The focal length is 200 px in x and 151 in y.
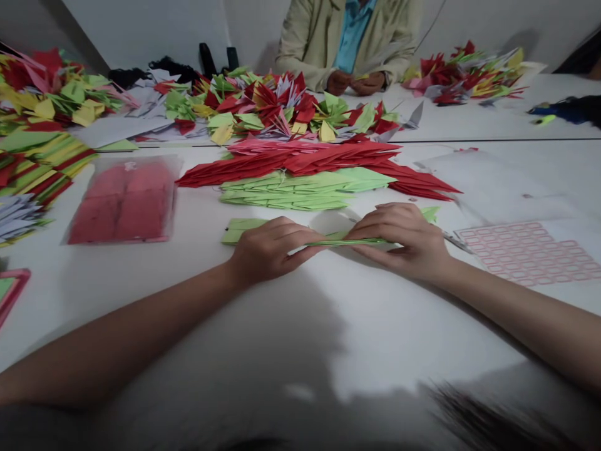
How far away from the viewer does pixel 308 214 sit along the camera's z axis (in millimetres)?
339

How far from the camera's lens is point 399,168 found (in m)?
0.390

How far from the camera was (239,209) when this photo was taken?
33.3 centimetres

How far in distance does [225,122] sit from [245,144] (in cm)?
13.9

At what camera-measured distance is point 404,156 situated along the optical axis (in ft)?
1.547

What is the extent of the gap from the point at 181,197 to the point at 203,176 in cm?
6.8

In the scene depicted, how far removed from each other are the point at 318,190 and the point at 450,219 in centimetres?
24.1

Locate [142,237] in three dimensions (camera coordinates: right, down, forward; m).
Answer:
(-0.235, 0.024, 0.272)

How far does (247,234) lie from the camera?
222mm

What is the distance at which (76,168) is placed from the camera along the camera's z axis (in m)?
0.368

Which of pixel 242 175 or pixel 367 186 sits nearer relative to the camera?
pixel 242 175

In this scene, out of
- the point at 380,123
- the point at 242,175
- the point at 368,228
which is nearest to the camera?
the point at 368,228

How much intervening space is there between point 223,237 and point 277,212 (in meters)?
0.103

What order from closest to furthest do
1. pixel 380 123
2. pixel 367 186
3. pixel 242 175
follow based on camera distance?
pixel 242 175 < pixel 367 186 < pixel 380 123

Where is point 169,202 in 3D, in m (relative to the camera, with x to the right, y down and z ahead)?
(-0.216, -0.051, 0.304)

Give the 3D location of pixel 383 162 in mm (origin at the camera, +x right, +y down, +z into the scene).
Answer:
(154, -156, 387)

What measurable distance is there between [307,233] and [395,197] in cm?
25.1

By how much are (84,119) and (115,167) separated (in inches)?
11.54

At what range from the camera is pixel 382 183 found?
1.206 feet

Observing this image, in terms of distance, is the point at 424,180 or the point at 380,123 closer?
the point at 424,180

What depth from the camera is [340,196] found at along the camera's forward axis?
0.340 m

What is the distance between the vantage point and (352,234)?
0.233 metres

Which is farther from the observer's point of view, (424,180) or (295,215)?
(424,180)
